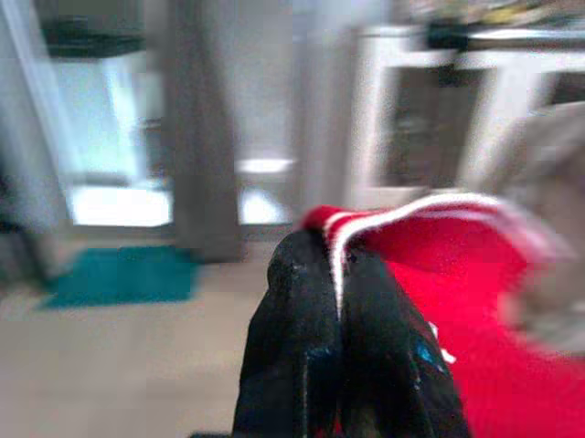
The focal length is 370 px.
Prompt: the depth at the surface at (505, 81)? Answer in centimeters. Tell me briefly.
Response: The surface at (505, 81) is at a depth of 85.4 centimeters.

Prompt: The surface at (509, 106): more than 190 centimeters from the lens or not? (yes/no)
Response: No

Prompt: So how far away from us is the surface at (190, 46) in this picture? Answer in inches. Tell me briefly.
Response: The estimated depth of the surface at (190, 46) from the camera is 38.7 inches.

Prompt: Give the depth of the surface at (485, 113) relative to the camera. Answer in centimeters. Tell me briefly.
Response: The camera is separated from the surface at (485, 113) by 89.8 centimeters.

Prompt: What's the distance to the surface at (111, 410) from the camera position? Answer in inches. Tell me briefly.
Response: The camera sees the surface at (111, 410) at a depth of 35.5 inches.

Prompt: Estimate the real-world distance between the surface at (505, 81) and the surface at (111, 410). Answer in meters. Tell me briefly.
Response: A string stretched from the surface at (505, 81) to the surface at (111, 410) would measure 1.217 meters.

